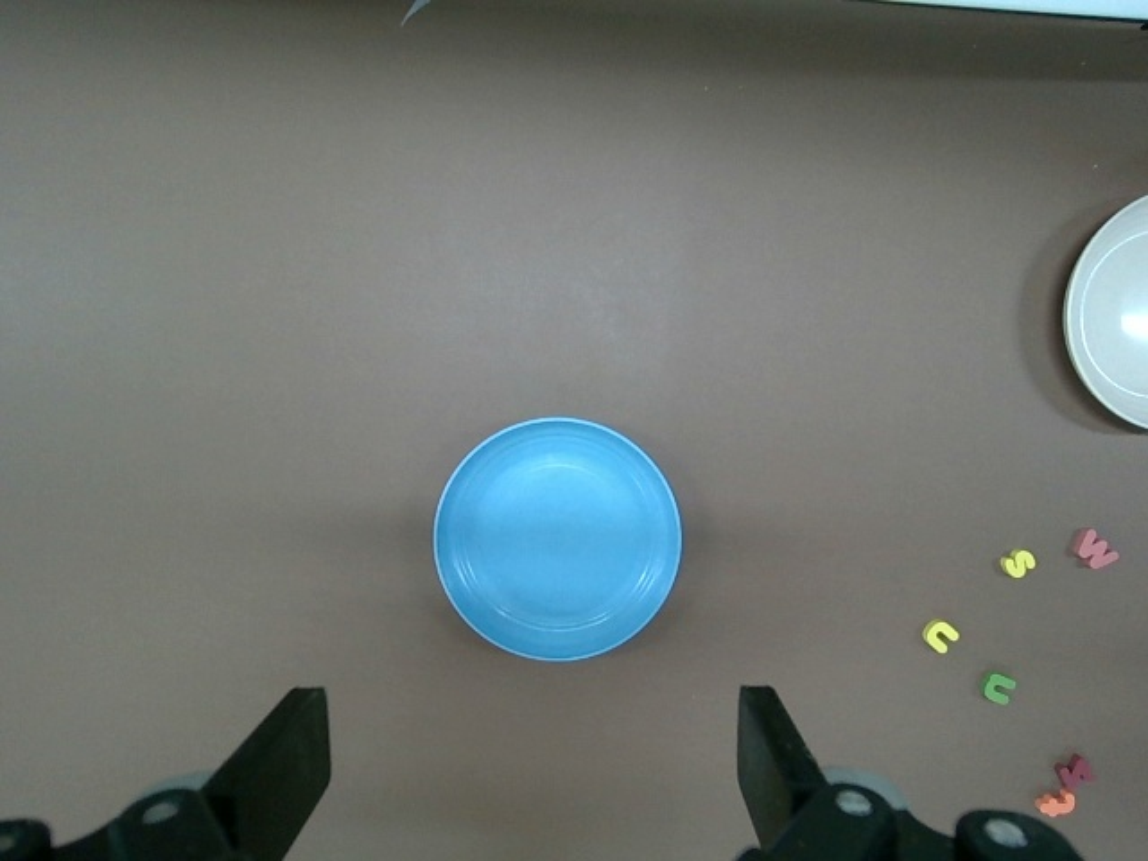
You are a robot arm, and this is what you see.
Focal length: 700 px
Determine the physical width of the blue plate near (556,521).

Around 0.197 m

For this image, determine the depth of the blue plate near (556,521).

Around 0.572 m

